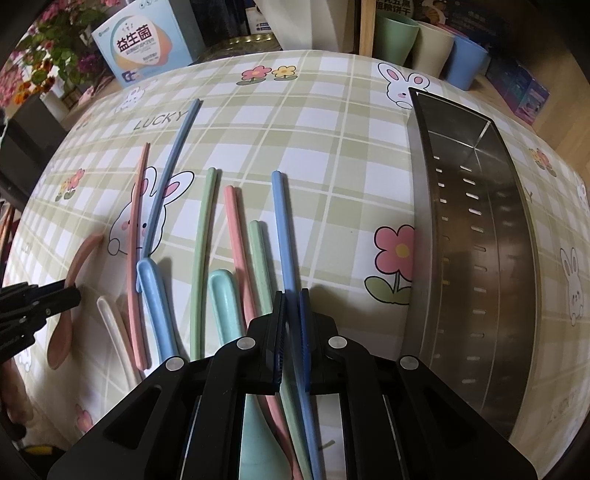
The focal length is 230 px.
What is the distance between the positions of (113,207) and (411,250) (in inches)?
10.36

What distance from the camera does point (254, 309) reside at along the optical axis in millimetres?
128

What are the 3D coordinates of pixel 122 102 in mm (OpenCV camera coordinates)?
(-333, -282, 289)

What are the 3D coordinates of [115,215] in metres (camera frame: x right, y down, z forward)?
(-0.170, -0.029, 0.172)

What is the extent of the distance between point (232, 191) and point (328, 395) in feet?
0.49

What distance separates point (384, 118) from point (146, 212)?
23.6cm

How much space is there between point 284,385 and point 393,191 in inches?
5.82

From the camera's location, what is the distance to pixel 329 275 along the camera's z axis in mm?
134

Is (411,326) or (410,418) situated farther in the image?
(411,326)

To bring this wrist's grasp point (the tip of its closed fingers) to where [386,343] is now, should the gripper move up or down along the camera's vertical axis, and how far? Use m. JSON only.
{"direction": "down", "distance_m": 0.020}

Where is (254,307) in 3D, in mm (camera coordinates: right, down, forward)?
(-21, 36, 128)

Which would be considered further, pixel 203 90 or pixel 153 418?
pixel 203 90

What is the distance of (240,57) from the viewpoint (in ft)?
0.89

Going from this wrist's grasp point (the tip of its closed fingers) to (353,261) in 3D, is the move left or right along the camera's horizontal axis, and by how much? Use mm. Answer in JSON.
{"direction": "right", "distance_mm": 37}

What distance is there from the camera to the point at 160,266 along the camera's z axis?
0.15m

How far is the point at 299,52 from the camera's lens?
0.24 m

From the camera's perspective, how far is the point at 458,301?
0.12 metres

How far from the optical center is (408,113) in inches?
7.35

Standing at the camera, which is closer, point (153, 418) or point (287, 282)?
point (153, 418)

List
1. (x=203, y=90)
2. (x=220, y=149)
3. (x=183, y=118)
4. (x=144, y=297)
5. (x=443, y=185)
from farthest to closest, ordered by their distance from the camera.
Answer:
(x=203, y=90) → (x=183, y=118) → (x=220, y=149) → (x=443, y=185) → (x=144, y=297)

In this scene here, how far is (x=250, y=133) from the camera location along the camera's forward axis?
0.19 metres

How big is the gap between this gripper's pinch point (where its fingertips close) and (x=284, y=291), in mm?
11

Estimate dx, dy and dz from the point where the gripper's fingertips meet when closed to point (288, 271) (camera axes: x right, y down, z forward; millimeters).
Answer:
(-3, -21, 6)

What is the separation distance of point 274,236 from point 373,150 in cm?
10.9

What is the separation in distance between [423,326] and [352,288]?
5.2 cm

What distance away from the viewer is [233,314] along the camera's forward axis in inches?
4.74

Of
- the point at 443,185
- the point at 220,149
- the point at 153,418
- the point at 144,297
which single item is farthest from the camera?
the point at 220,149
